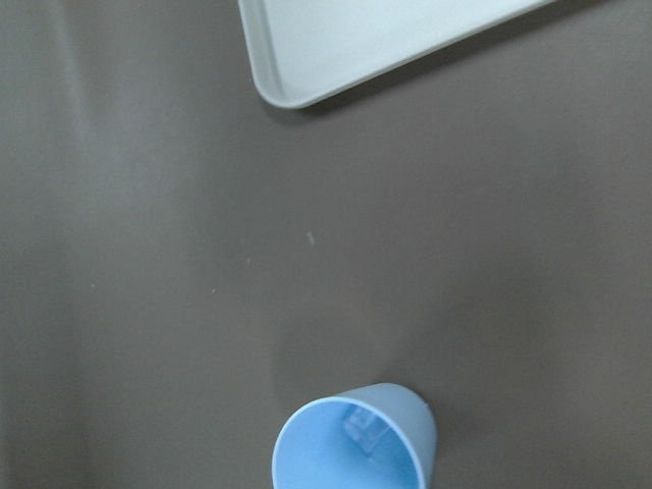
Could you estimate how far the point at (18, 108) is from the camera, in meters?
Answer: 0.460m
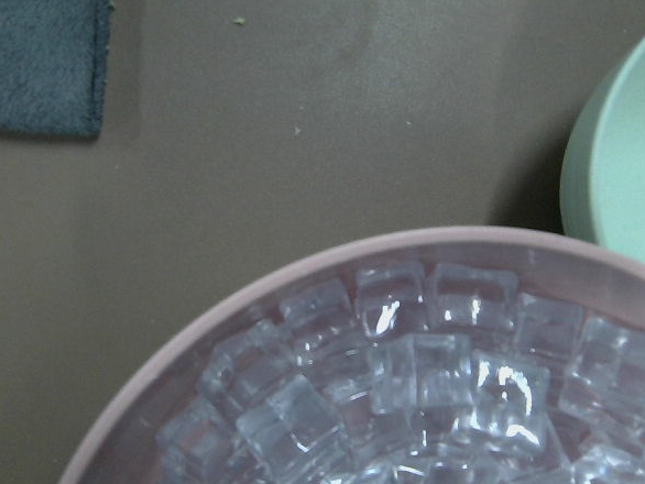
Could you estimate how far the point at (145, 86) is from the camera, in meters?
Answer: 0.205m
